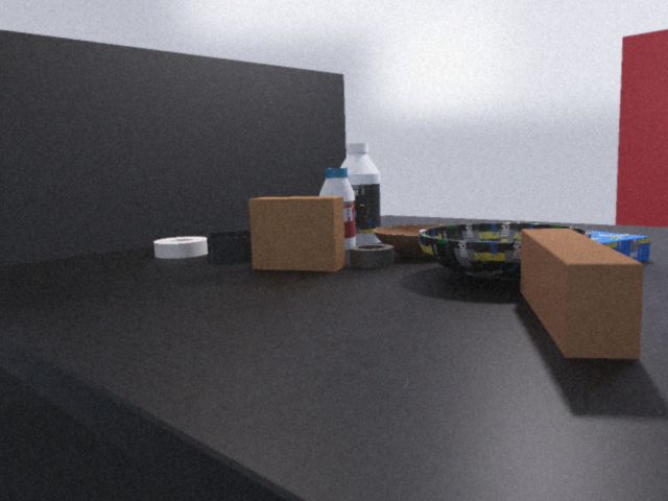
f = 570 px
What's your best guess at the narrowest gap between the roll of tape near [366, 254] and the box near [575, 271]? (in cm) roughly 17.5 centimetres
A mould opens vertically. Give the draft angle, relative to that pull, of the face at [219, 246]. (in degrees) roughly 0°
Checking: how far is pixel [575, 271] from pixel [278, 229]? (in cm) roughly 36.3 centimetres
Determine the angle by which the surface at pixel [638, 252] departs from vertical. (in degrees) roughly 0°
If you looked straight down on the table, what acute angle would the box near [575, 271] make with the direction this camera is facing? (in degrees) roughly 10°
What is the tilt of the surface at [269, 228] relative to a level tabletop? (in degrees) roughly 90°
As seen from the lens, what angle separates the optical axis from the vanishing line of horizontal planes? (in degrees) roughly 8°
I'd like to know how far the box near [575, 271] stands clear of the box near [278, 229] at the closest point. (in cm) roughly 19.6 centimetres
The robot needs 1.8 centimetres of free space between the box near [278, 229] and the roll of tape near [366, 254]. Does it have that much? no
